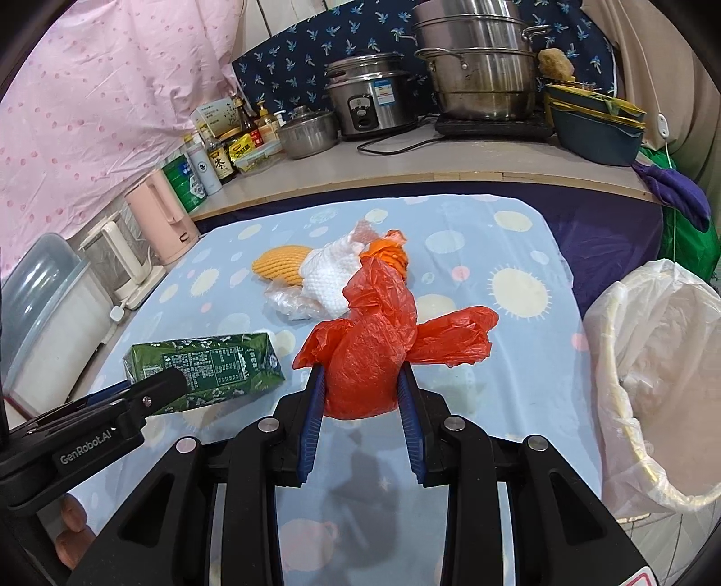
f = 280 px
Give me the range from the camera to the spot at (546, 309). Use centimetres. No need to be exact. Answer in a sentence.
The camera sees the spot at (546, 309) at a depth of 22 cm.
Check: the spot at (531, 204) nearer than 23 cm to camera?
No
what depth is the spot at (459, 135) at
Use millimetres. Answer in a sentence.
The range from the camera to the spot at (459, 135) is 525 mm.
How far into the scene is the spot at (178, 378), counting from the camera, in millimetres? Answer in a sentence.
The camera sees the spot at (178, 378) at a depth of 132 mm.
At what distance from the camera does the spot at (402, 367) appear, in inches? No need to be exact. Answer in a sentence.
The z-distance from the camera to the spot at (402, 367) is 4 in.
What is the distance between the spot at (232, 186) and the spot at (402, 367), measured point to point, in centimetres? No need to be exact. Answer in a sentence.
The vector from the spot at (232, 186) to the spot at (402, 367) has a length of 87 cm.
